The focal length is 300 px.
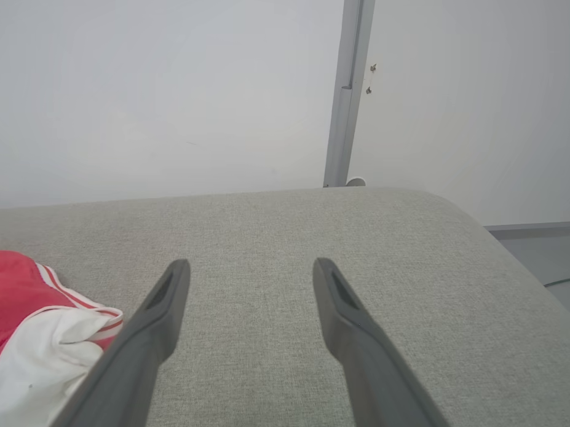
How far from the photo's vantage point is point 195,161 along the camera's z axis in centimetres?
55.5

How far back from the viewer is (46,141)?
18.69 inches

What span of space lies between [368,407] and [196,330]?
0.652 feet

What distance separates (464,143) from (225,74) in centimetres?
50.3

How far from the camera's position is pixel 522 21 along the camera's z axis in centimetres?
55.6

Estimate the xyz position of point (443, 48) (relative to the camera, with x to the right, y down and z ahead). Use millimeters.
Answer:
(272, -286, 557)

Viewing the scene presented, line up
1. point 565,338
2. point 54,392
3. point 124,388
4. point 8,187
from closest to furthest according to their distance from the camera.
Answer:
point 124,388, point 54,392, point 565,338, point 8,187

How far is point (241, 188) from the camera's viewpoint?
60.5 cm

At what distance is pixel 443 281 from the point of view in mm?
310

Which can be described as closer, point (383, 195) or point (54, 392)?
point (54, 392)

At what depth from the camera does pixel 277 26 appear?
467 millimetres

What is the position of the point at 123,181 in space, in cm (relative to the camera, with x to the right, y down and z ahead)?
(-30.5, -6.1, 54.2)

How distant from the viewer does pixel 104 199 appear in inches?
21.66

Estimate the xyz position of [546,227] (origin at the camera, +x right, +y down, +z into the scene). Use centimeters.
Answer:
(66.5, 3.5, 84.6)

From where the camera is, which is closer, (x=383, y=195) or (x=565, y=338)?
(x=565, y=338)

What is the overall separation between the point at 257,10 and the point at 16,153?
0.475 metres

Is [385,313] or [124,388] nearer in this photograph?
[124,388]

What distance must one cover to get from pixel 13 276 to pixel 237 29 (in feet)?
1.431

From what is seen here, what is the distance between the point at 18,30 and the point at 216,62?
29.4 centimetres

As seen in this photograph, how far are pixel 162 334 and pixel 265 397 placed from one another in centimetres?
15.7

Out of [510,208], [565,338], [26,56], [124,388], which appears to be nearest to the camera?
[124,388]

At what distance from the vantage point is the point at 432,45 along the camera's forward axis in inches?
21.68

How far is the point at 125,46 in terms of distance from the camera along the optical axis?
43.3 centimetres
